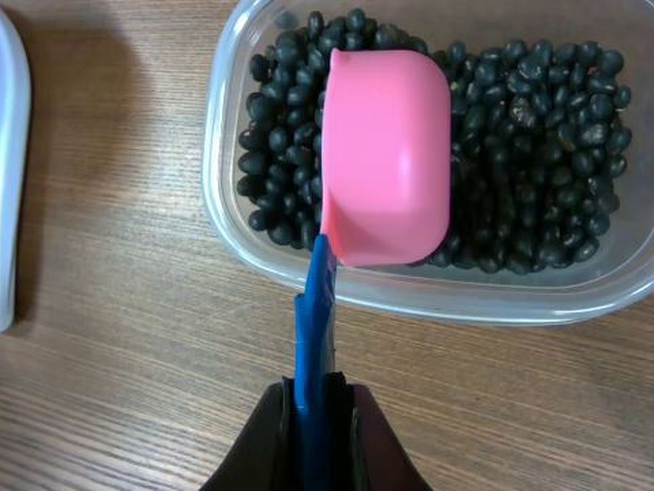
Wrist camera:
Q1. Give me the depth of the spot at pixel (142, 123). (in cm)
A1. About 26.0 centimetres

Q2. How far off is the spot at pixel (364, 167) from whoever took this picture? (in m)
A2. About 0.123 metres

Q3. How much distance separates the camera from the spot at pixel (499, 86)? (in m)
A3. About 0.175 metres

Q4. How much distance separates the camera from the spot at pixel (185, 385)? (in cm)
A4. About 24.8 centimetres

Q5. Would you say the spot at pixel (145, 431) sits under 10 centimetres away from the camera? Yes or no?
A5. No

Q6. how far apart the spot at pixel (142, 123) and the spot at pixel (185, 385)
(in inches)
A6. About 6.1 inches

